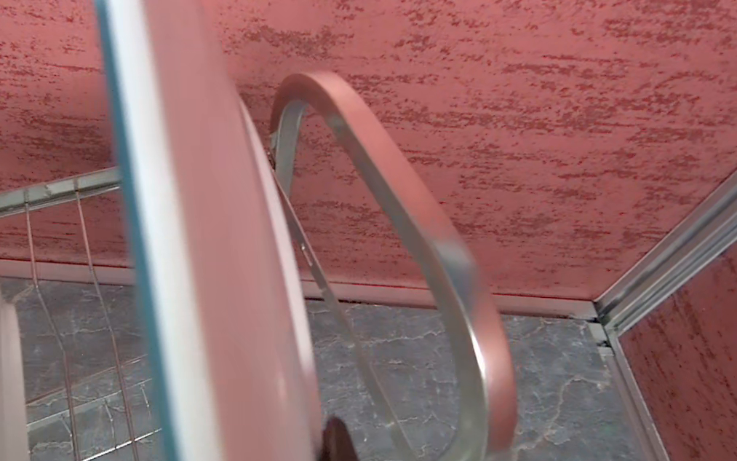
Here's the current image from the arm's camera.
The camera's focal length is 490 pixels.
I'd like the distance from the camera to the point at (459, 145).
about 46.4 cm
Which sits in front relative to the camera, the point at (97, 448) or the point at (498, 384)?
the point at (498, 384)
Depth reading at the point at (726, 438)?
about 59.1 cm
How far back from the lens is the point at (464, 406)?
about 15.9 cm
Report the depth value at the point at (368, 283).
about 62.9 cm
